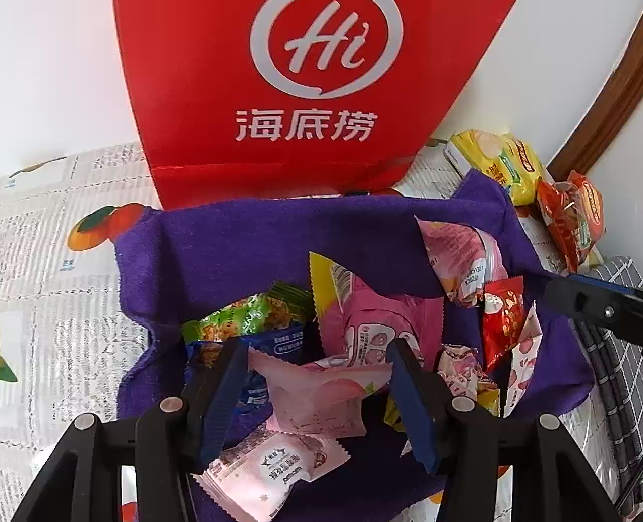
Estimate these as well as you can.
Distance (the spot at <378, 171>, the green packet at pixel <241, 316>):
0.176 m
3D dist the spot at <547, 233> to the purple towel at pixel <241, 238>:
0.394 m
the paler pink packet at pixel <271, 470> depth estimate:
0.128 m
the pale pink peach packet at pixel <316, 399> camera range:
0.135 m
depth of the big pink wrapper at pixel <371, 324>:
0.143 m
